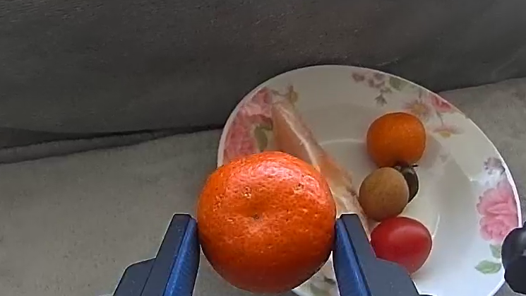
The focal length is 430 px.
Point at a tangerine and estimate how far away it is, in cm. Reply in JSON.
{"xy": [265, 210], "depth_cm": 10.9}
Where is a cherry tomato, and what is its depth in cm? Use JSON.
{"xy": [402, 242], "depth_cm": 19.8}
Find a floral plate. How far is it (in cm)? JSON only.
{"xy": [469, 207], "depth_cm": 23.7}
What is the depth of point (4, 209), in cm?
20.1
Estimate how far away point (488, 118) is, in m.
0.329
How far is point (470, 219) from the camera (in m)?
0.230
